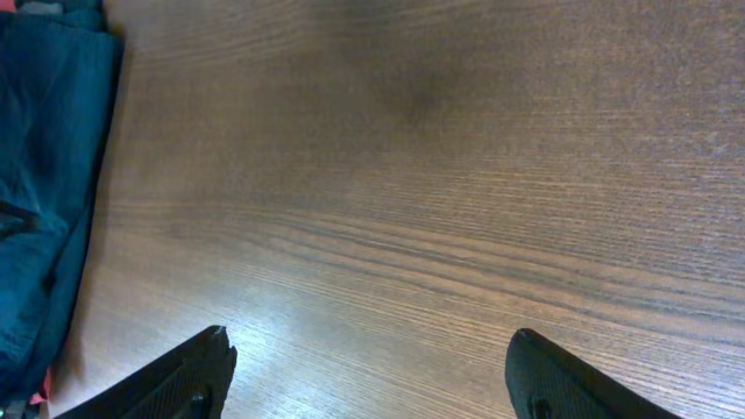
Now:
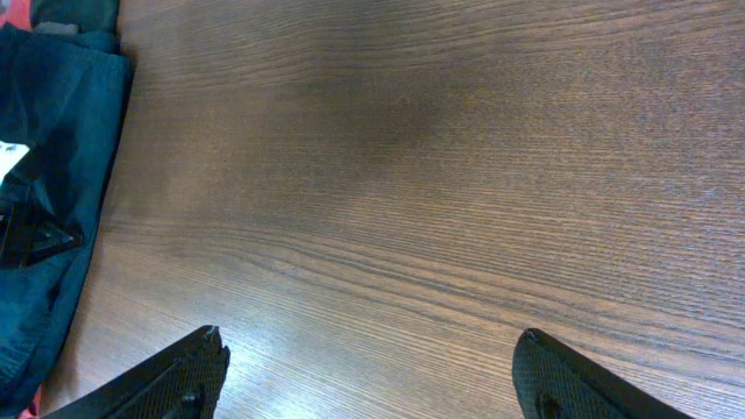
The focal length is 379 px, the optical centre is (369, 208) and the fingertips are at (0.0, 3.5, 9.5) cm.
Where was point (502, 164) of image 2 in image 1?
[503, 129]
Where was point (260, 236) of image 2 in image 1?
[257, 214]
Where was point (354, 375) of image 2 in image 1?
[356, 350]
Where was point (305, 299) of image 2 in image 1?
[305, 276]
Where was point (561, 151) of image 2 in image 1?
[564, 113]
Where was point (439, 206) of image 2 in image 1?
[438, 176]
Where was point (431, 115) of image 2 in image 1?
[428, 82]
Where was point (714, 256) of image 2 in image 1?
[725, 216]
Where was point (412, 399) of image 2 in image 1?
[415, 372]
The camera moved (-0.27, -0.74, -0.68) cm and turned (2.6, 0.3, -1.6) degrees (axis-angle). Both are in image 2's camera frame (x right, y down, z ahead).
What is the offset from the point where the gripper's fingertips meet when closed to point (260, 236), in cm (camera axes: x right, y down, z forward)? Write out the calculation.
In image 1: (257, 214)
Lens distortion: small
Corrected for the turn = (257, 214) rotated by (-2.6, -0.3, 1.6) degrees = (254, 228)
Disparity in y = 228 - 236 = -8 px, too small to triangulate
Estimated depth ≈ 33.0 cm
Right of the camera = (x - centre x) × depth / focal length = (260 - 369) × 33.0 / 379 = -9.5 cm
Down from the camera = (y - centre y) × depth / focal length = (236 - 208) × 33.0 / 379 = 2.4 cm
Offset = (right, down, depth) - fingertips = (-9.5, 2.4, 33.0) - (0.0, 3.5, 9.5) = (-9.5, -1.1, 23.5) cm
Between the fingers? no
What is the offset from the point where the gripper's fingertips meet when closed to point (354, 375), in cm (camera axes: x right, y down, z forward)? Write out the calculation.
In image 1: (356, 350)
Lens distortion: small
Corrected for the turn = (356, 350) rotated by (-2.6, -0.3, 1.6) degrees = (349, 370)
Disparity in x = 349 - 354 = -5 px, too small to triangulate
Estimated depth ≈ 27.0 cm
Right of the camera = (x - centre x) × depth / focal length = (354 - 369) × 27.0 / 379 = -1.1 cm
Down from the camera = (y - centre y) × depth / focal length = (375 - 208) × 27.0 / 379 = 11.9 cm
Offset = (right, down, depth) - fingertips = (-1.1, 11.9, 27.0) - (0.0, 3.5, 9.5) = (-1.1, 8.4, 17.5) cm
Between the fingers? no
